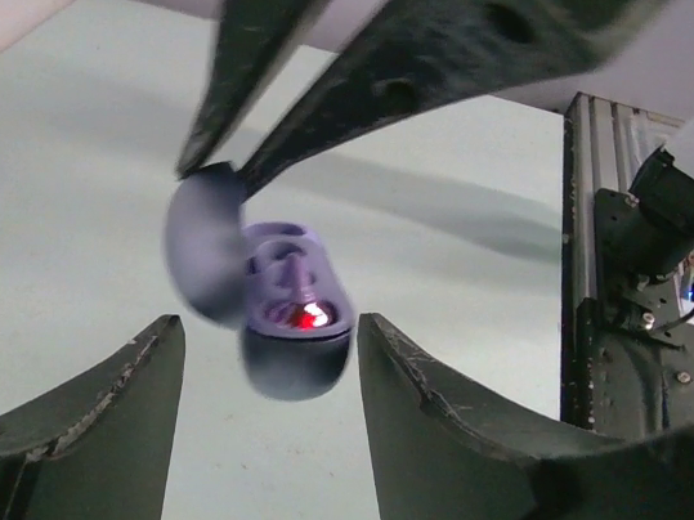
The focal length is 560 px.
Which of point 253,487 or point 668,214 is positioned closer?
point 253,487

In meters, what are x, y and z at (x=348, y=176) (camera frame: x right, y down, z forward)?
(0.000, -0.091, 0.610)

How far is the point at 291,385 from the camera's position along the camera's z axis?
5.13 inches

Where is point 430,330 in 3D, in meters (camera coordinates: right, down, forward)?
(0.071, 0.061, 0.497)

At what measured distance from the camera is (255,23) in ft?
0.341

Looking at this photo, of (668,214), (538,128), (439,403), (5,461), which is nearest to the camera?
(5,461)

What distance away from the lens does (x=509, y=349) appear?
500 millimetres

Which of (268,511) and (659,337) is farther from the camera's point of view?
(659,337)

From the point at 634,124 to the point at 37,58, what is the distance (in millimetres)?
775

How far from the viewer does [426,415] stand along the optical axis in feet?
0.279

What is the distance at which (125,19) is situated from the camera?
0.749m

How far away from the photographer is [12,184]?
0.511 metres

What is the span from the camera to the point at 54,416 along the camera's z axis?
0.248 ft

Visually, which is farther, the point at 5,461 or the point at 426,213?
the point at 426,213

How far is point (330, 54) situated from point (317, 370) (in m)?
0.717

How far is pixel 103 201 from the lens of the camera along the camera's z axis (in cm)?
52.1

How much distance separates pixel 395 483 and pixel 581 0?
80 millimetres

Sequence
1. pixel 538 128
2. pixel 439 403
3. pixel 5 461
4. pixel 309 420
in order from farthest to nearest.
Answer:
pixel 538 128 > pixel 309 420 > pixel 439 403 > pixel 5 461

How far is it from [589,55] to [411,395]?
0.055 metres

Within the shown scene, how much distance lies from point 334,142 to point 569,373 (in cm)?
44.1

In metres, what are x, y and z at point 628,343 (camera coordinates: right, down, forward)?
(0.245, 0.073, 0.521)

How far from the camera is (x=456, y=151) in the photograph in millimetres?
675

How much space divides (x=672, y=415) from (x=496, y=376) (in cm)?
13.9
